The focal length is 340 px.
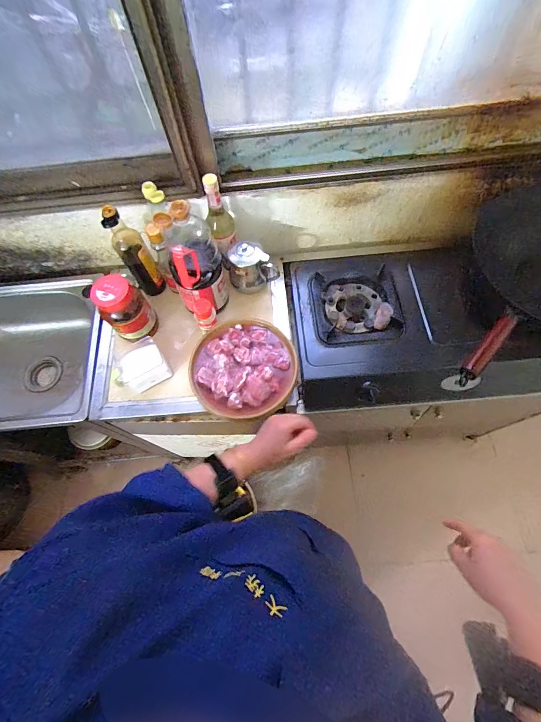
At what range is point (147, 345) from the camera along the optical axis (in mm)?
745

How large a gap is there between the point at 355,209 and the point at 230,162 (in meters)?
0.316

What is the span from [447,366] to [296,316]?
366 mm

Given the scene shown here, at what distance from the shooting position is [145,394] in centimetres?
75.7

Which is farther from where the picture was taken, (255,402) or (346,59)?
(346,59)

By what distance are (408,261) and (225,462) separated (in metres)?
0.655

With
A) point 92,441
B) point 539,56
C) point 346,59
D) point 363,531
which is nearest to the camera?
point 539,56

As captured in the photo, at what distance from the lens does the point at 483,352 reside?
0.607m

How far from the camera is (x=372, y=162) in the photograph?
792 mm

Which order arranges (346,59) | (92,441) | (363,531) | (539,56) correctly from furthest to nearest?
(363,531) → (92,441) → (346,59) → (539,56)

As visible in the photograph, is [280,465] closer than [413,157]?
No

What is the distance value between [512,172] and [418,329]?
0.427m

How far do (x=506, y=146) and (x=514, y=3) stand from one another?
261 millimetres

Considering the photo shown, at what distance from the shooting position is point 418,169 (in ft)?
2.468

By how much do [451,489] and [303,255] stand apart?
4.235 ft

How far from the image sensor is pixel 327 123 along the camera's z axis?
2.294 ft

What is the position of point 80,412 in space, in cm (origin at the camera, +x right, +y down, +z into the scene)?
(-44.1, 11.8, 77.7)

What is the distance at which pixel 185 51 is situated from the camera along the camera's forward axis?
1.702 ft

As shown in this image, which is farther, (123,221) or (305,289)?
(305,289)

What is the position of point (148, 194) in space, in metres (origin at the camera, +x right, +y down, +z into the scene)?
(-0.246, -0.334, 0.675)

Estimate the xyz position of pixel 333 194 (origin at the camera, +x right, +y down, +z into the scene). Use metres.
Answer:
(0.146, -0.386, 0.780)

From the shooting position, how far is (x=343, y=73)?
0.805 metres

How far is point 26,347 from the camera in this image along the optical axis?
3.484ft
